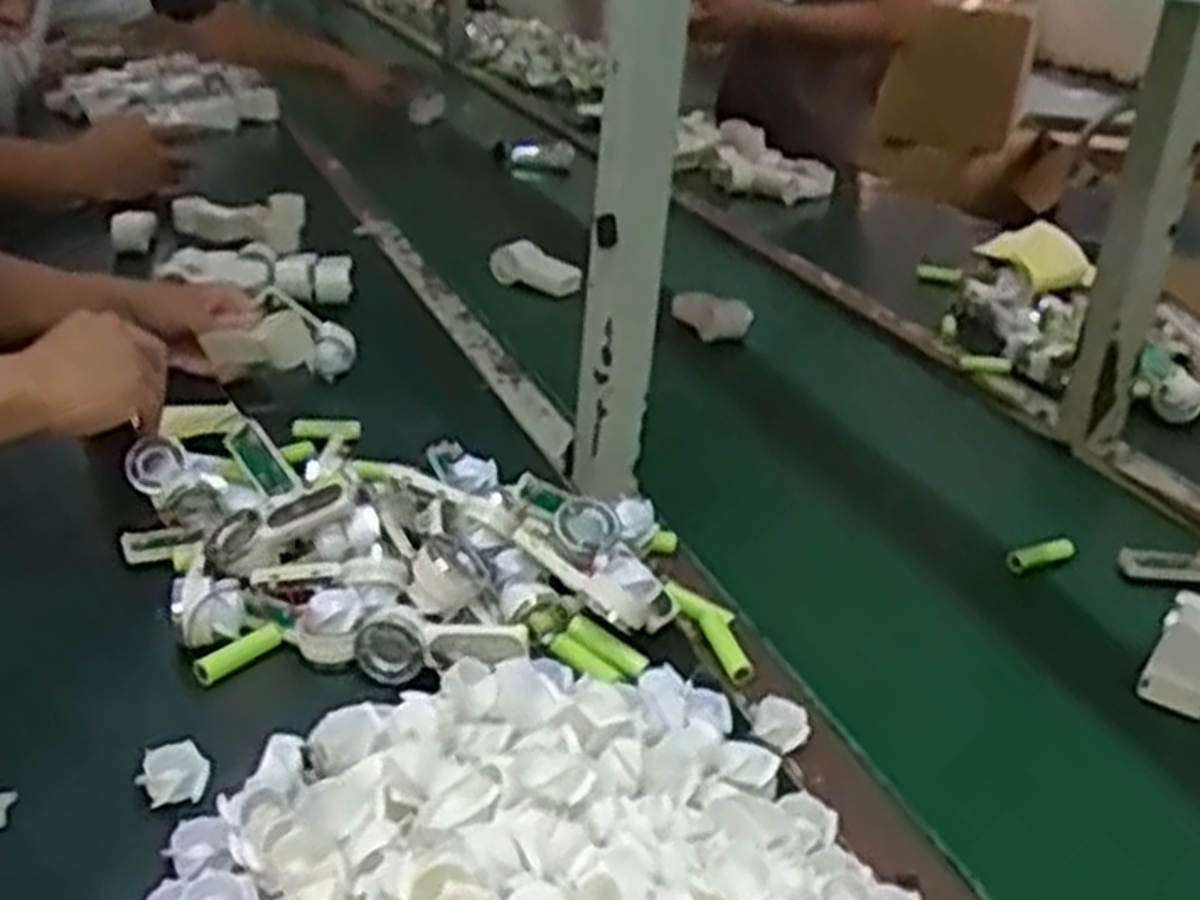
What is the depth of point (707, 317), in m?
1.28
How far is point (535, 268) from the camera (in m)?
1.37
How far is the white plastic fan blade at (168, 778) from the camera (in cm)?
61.0
